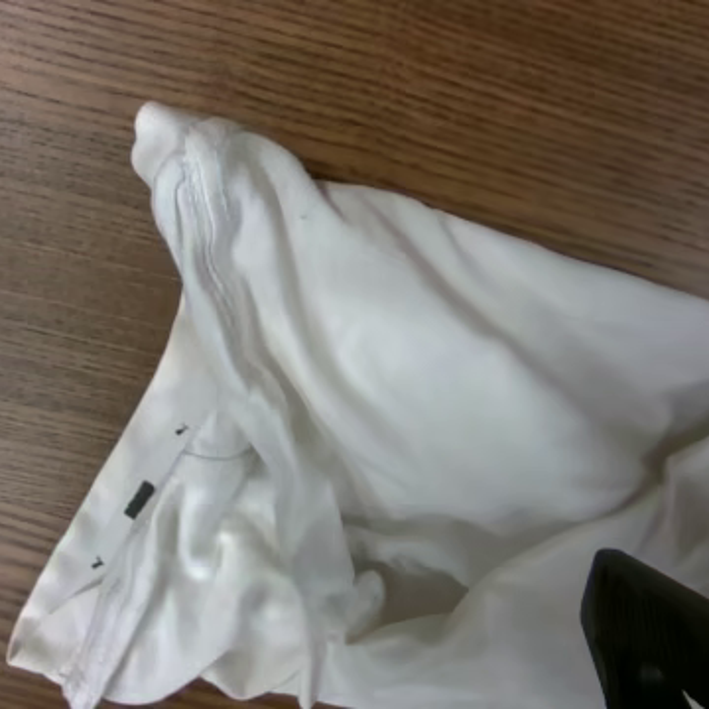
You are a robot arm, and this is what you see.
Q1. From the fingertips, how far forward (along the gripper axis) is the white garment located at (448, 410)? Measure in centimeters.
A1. Around 8.3 cm to go.

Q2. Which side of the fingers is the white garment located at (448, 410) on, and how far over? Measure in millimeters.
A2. Should be 47 mm to the right.

